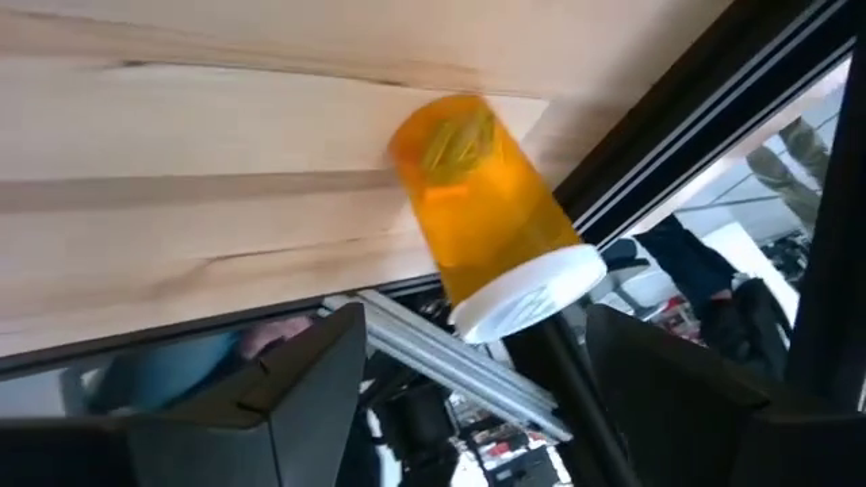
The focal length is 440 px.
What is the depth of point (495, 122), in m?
0.137
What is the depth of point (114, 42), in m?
0.089
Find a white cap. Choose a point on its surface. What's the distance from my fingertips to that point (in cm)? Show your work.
Where the fingertips would meet: pixel (483, 318), depth ≈ 10.9 cm
White cap: pixel (551, 279), depth ≈ 10.9 cm
Ahead = object depth - fingertip depth = 10.9 - 10.9 = 0.0 cm
Right of the fingertips ≈ 1.7 cm
Down from the fingertips ≈ -1.0 cm
Total distance = sqrt(ahead^2 + right^2 + down^2) = sqrt(0.0^2 + 1.7^2 + (-1.0)^2) = 2.0 cm
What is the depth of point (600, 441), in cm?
21.8
